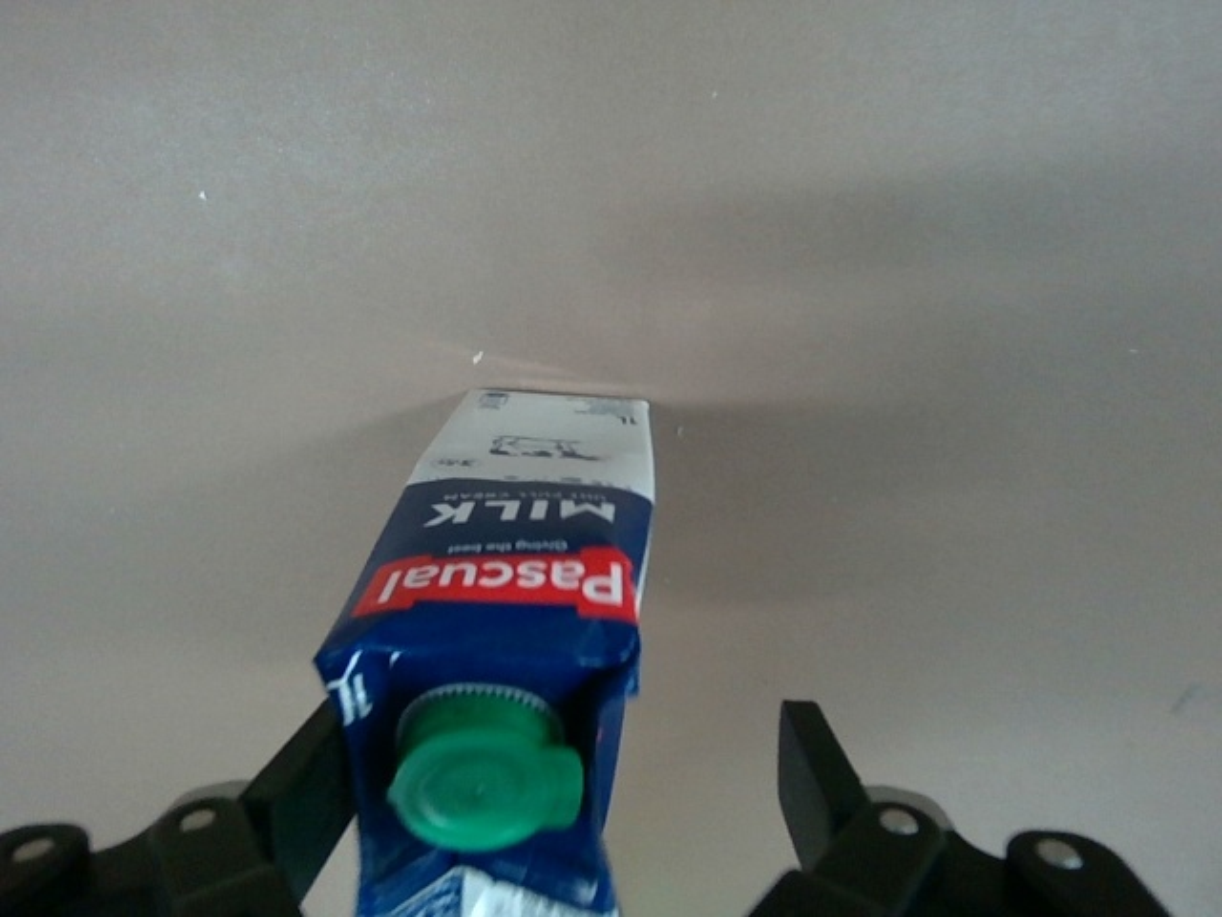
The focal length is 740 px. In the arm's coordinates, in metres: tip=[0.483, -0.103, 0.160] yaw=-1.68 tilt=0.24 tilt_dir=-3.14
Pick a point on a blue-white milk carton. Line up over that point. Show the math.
Blue-white milk carton: at (512, 633)
Where the gripper would land: (570, 746)
Error right in the image ≈ -0.010 m
Error up in the image ≈ 0.036 m
Image right, in the arm's axes = (cos(yaw), sin(yaw)) = (cos(-1.68), sin(-1.68)) = (-0.109, -0.994)
Image up, in the arm's axes = (-sin(yaw), cos(yaw)) = (0.994, -0.109)
Move = error right * image right + error up * image up = -0.010 * (-0.109, -0.994) + 0.036 * (0.994, -0.109) = (0.037, 0.006) m
Target = tip + move = (0.483, -0.103) + (0.037, 0.006) = (0.520, -0.097) m
Distance to move = sqrt(0.037^2 + 0.006^2) = 0.037 m
Lined up before moving (within 0.02 m)? 0.037 >= 0.02, so no
